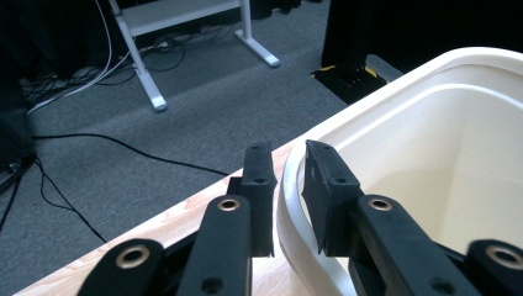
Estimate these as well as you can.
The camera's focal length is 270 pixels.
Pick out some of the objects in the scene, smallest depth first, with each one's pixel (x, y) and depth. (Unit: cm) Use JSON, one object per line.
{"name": "white metal desk frame", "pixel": [135, 21], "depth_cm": 146.8}
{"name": "black metal base plate", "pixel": [366, 80], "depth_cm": 155.9}
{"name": "black cable", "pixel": [190, 46], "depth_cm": 186.6}
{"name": "black cable", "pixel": [173, 43], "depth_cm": 188.7}

